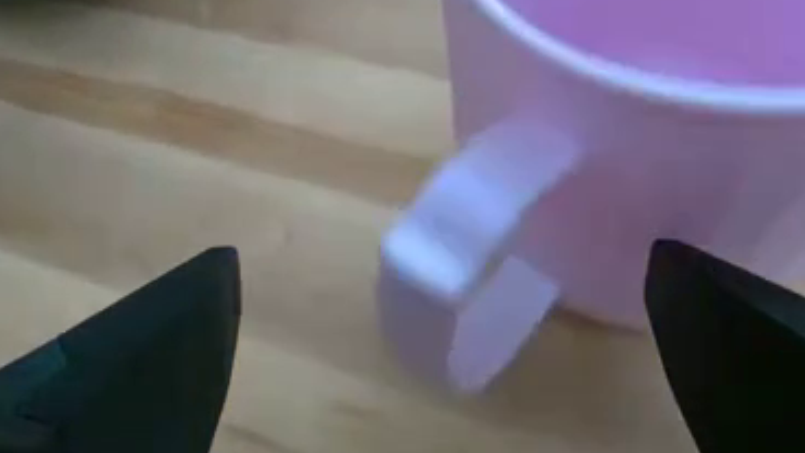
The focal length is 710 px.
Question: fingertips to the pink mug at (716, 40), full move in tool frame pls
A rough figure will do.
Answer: Right 71mm / up 21mm / forward 75mm.

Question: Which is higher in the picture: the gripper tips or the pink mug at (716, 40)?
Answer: The pink mug at (716, 40).

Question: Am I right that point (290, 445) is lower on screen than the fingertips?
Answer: Yes.

